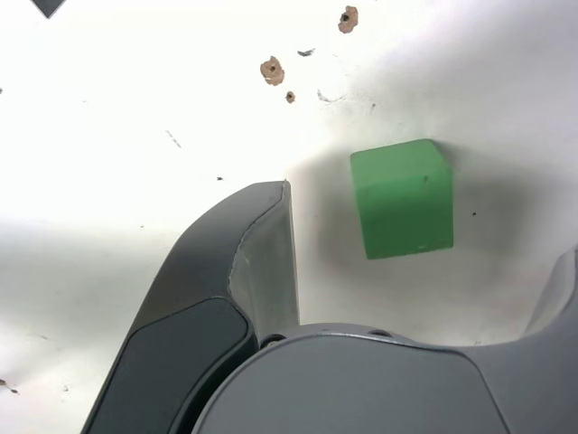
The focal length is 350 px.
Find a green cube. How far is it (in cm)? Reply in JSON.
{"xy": [404, 198], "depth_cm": 15.1}
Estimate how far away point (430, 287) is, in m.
0.226
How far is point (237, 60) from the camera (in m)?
0.165
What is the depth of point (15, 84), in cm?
18.3
